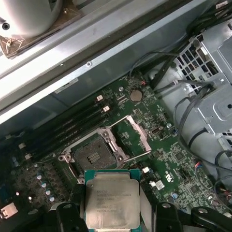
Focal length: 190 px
The cpu at (111,201) is how far from the point at (68,162)? (Unit: mm) Format: JSON
Answer:
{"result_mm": 174}
What's the z-distance of the point at (41,224) from the camera? (Unit: mm) Format: JSON
Answer:
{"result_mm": 100}
distance camera the cpu at (111,201)
(Unit: mm) Format: JSON
Answer:
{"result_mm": 149}
the depth at the point at (68,162)? (Unit: mm) Format: JSON
Answer:
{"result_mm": 307}
Give the depth of the point at (8,148) relative to the camera. (Unit: mm) Format: JSON
Answer:
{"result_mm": 307}
Find the distance between the point at (176,80) and the camera. (Unit: mm) Format: JSON
Answer:
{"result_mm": 345}
Find the distance between the point at (48,100) and the point at (205,73). (Unit: mm) Format: JSON
Answer:
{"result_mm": 225}
distance camera the point at (205,73)
(Unit: mm) Format: JSON
Answer:
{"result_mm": 288}
